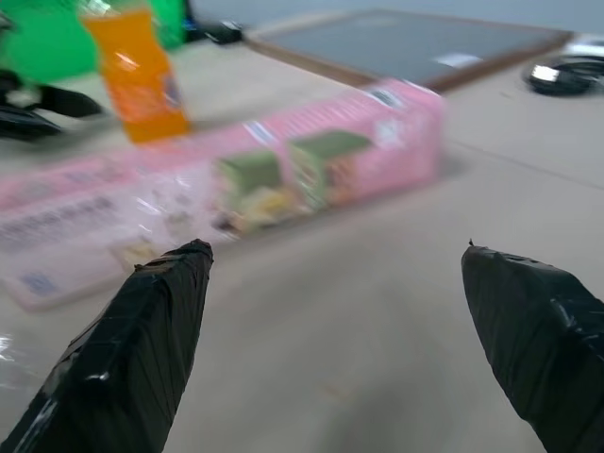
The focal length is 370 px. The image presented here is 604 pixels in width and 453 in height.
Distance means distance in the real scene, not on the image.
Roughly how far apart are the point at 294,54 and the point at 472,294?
47.2 cm

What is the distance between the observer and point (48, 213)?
180mm

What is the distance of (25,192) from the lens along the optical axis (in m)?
0.186

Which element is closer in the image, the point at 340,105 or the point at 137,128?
the point at 340,105

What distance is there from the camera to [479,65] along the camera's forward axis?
1.257 feet

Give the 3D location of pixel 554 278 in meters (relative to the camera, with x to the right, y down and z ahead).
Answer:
(0.049, 0.010, 0.071)

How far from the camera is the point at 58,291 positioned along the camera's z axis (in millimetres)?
195

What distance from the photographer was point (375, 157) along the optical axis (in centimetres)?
23.0

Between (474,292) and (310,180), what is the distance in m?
0.137

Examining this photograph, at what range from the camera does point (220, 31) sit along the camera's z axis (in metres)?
0.649

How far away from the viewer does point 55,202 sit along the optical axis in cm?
18.1

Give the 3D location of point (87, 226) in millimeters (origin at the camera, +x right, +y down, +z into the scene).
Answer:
(-107, 0, 187)

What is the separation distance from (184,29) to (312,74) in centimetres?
39.1

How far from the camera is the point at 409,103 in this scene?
22.5 cm

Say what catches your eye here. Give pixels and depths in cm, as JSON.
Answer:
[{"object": "pink carton", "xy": [237, 192], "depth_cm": 20.7}]

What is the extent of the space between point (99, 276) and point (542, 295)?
0.202 metres

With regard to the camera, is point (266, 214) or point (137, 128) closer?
point (266, 214)
